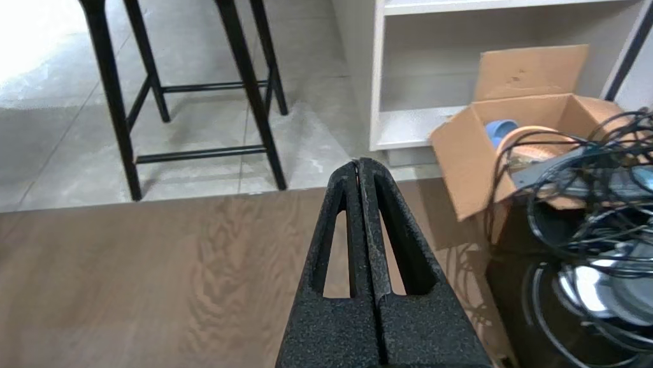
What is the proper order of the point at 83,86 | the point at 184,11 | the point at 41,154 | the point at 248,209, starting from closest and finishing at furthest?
1. the point at 248,209
2. the point at 41,154
3. the point at 83,86
4. the point at 184,11

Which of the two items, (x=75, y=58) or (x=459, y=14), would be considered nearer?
(x=459, y=14)

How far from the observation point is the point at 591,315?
0.536 m

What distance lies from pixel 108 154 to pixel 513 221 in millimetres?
1154

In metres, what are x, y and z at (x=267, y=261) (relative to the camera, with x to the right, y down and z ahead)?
(-0.137, 0.180, 0.955)

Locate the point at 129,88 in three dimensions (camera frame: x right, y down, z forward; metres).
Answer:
(-0.753, -0.363, 1.561)

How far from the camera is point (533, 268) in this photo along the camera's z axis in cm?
63.6

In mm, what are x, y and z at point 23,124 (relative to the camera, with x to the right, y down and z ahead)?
(-1045, -204, 1404)

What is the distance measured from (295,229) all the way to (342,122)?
0.470m

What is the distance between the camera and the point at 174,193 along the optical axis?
1130 millimetres

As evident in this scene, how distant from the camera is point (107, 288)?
0.918 metres

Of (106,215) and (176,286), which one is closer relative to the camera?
(176,286)

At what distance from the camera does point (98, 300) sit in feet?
2.942

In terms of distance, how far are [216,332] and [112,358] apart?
204mm

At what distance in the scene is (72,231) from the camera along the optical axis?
3.431 ft

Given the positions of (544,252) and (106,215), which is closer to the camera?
(544,252)

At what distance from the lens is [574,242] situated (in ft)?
1.930

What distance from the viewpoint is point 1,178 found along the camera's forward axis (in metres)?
1.205

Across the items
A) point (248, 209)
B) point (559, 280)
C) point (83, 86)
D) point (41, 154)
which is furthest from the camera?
point (83, 86)

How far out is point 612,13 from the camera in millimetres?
949

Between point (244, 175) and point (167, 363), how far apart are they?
0.544 meters

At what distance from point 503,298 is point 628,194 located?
11.79 inches

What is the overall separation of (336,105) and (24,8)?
1.977 m
